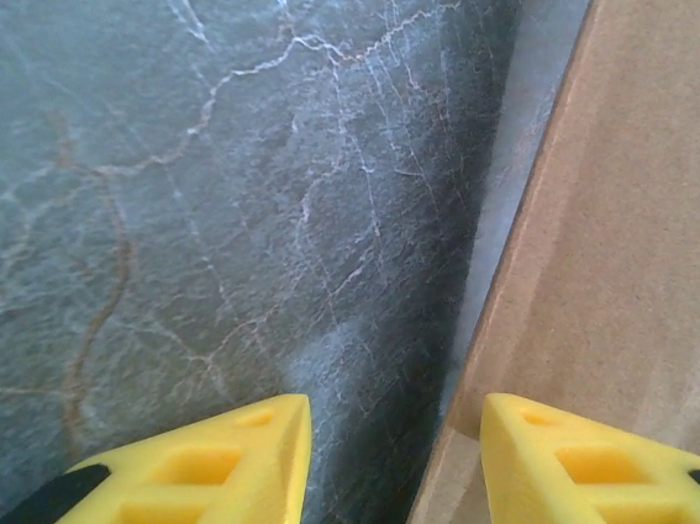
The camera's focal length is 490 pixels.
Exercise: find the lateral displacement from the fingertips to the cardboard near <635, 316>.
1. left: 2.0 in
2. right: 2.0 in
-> 2.
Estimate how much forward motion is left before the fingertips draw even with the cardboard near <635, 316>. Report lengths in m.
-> 0.018 m.
